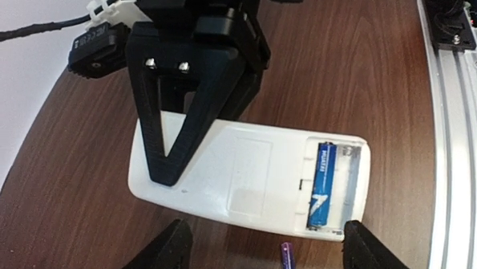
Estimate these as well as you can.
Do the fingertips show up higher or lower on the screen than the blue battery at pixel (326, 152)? In the photo, the fingertips appear lower than the blue battery at pixel (326, 152).
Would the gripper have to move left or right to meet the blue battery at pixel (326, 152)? Right, I think.
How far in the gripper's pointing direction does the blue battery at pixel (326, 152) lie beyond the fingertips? Looks like 0.043 m.
